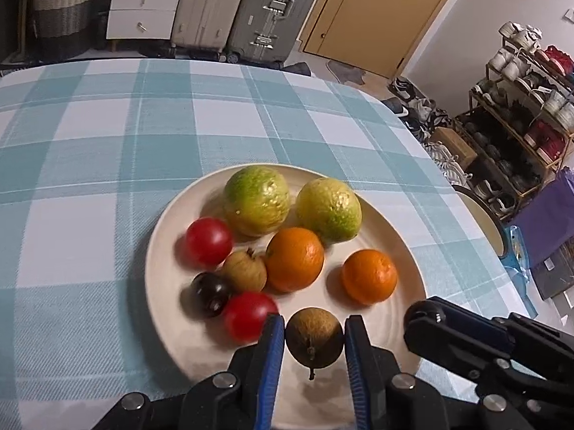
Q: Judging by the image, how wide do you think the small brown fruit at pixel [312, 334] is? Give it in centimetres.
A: 2.4 centimetres.
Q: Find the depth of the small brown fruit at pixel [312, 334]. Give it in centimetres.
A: 12.0 centimetres.
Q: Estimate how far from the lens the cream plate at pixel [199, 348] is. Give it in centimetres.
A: 18.0 centimetres.
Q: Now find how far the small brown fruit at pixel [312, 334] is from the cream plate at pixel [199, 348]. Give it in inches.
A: 3.9 inches.
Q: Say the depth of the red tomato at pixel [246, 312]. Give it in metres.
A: 0.181 metres.
